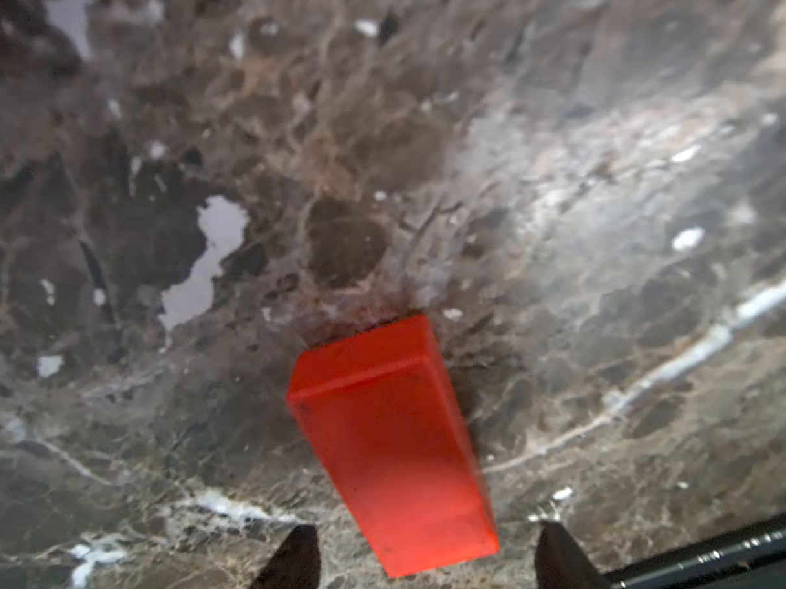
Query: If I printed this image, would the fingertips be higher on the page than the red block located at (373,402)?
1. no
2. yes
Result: 1
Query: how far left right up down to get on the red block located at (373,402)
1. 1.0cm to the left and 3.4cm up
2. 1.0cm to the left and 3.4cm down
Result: 1
